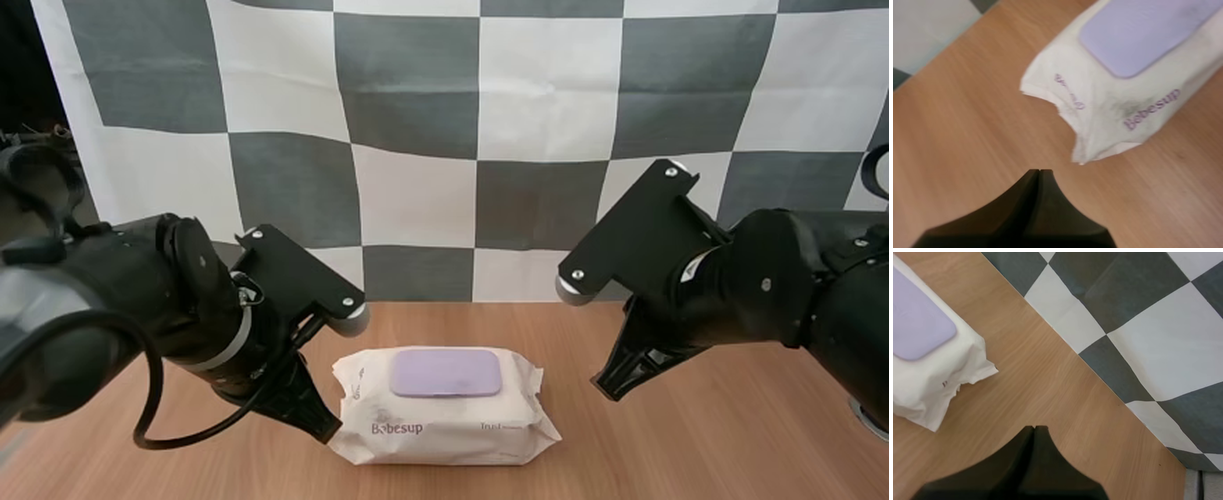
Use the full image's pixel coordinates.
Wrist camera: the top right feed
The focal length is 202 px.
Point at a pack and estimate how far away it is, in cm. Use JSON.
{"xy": [1119, 103], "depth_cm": 16.0}
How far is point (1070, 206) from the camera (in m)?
0.080
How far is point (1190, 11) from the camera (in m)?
0.149
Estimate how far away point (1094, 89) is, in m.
0.166
